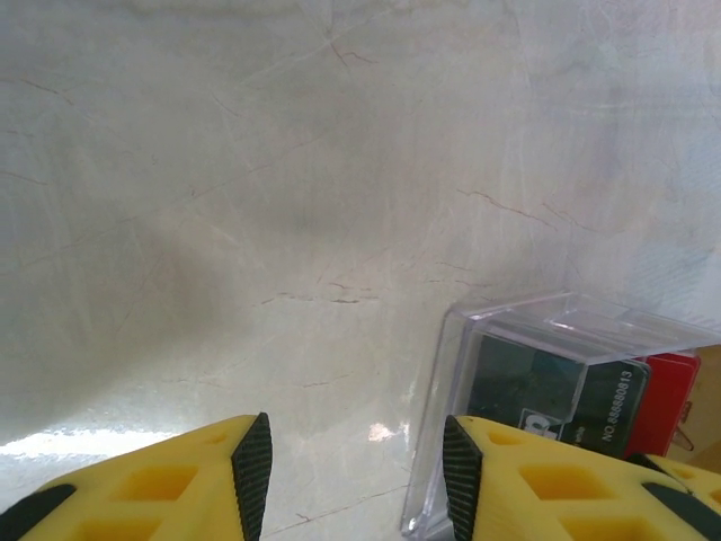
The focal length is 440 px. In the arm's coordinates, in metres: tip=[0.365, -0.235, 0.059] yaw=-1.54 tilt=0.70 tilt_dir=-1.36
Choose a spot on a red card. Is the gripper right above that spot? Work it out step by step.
Red card: at (674, 371)
Spot straight below the gripper: (265, 364)
Gap right in the picture ~ 0.136 m
Gap up in the picture ~ -0.028 m
Picture right, in the arm's axes = (cos(yaw), sin(yaw)) = (cos(-1.54), sin(-1.54)) = (0.031, -1.000)
Picture up, in the arm's axes = (-sin(yaw), cos(yaw)) = (1.000, 0.031)
Move = gap right * picture right + gap up * picture up = 0.136 * (0.031, -1.000) + (-0.028) * (1.000, 0.031) = (-0.024, -0.137) m
New position = tip + move = (0.365, -0.235) + (-0.024, -0.137) = (0.341, -0.372) m
Distance to move = sqrt((-0.024)**2 + (-0.137)**2) = 0.139 m
Lined up (within 0.02 m)? 0.139 >= 0.02, so no
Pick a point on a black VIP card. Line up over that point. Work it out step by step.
Black VIP card: at (524, 383)
Spot straight below the gripper: (265, 364)
Gap right in the picture ~ 0.089 m
Gap up in the picture ~ -0.030 m
Picture right, in the arm's axes = (cos(yaw), sin(yaw)) = (cos(-1.54), sin(-1.54)) = (0.031, -1.000)
Picture up, in the arm's axes = (-sin(yaw), cos(yaw)) = (1.000, 0.031)
Move = gap right * picture right + gap up * picture up = 0.089 * (0.031, -1.000) + (-0.030) * (1.000, 0.031) = (-0.027, -0.090) m
New position = tip + move = (0.365, -0.235) + (-0.027, -0.090) = (0.338, -0.325) m
Distance to move = sqrt((-0.027)**2 + (-0.090)**2) = 0.094 m
Lined up to begin with (within 0.02 m)? 0.094 >= 0.02, so no
